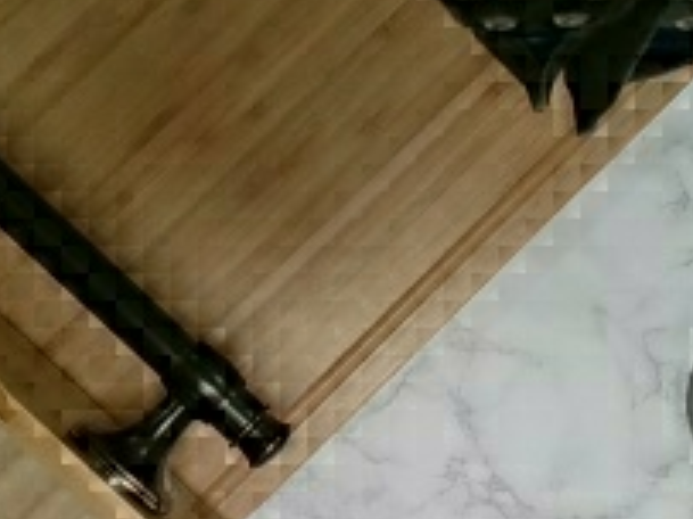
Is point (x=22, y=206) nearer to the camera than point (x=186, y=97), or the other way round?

point (x=22, y=206)

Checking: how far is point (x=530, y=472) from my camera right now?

54.0 centimetres

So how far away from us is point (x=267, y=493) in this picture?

51.9 centimetres

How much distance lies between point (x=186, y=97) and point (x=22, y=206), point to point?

11.2 centimetres

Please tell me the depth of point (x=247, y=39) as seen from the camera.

53.1 centimetres

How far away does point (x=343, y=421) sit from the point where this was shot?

52.4 centimetres

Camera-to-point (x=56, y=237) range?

45.1 centimetres

